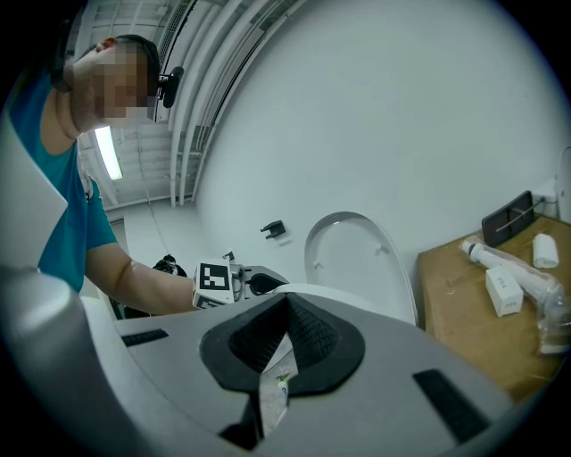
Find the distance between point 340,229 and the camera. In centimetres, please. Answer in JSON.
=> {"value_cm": 48.0}
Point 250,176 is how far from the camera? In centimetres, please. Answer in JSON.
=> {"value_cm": 111.4}
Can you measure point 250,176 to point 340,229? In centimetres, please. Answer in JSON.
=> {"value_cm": 93.8}
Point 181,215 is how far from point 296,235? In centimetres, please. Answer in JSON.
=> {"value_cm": 265.7}
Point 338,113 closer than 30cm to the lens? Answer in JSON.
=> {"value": false}
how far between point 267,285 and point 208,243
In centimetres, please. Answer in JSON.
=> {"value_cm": 263.4}
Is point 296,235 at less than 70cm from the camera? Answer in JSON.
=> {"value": false}
